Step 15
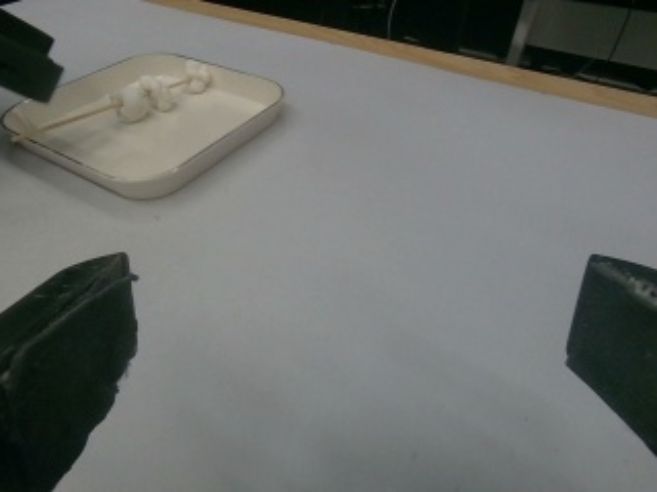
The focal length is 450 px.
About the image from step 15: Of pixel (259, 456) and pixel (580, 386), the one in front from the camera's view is pixel (259, 456).
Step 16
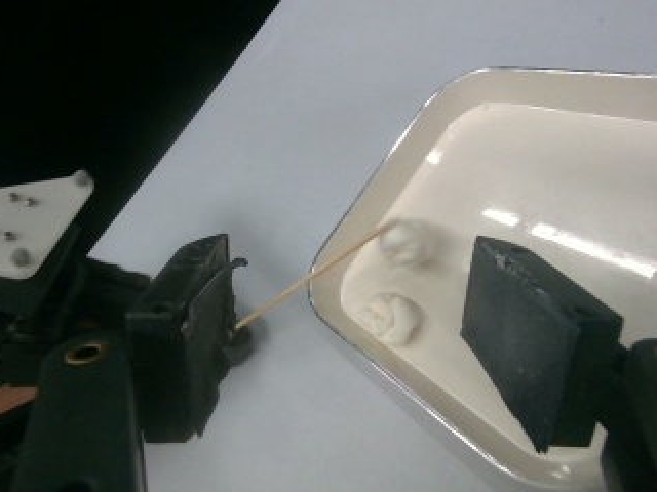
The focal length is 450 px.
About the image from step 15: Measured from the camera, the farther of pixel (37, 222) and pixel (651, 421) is pixel (37, 222).
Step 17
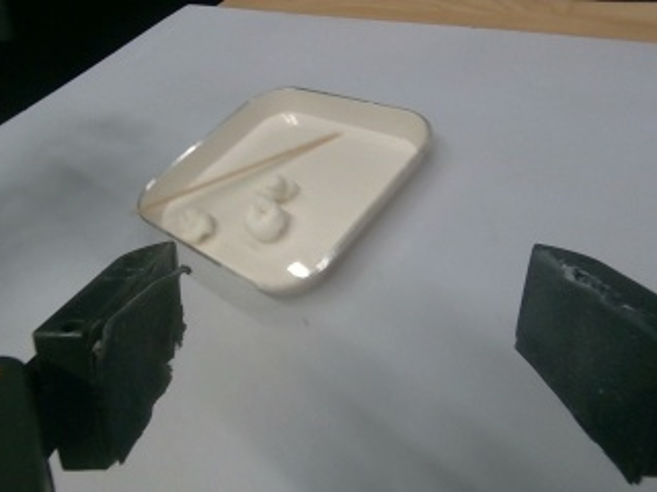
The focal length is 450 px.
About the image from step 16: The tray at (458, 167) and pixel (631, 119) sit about 71 millimetres from each other.
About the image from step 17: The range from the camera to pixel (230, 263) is 251 millimetres.
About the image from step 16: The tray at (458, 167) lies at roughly 227 millimetres from the camera.
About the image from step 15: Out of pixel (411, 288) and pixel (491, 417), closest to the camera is pixel (491, 417).
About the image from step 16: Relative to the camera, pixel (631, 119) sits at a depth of 186 millimetres.
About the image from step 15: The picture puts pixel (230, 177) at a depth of 269 millimetres.
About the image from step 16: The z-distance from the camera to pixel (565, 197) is 187 millimetres.
